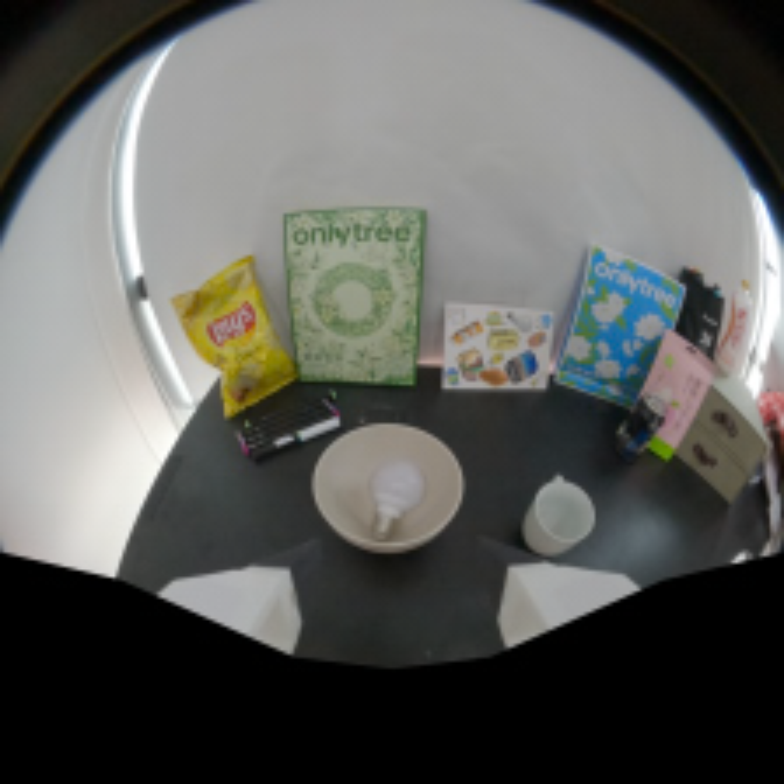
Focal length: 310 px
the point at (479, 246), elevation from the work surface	0.237 m
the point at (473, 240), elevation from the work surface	0.246 m
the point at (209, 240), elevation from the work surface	0.268 m
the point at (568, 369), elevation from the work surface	0.036 m
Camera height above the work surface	0.325 m
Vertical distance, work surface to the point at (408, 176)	0.341 m
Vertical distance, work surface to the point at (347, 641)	0.000 m
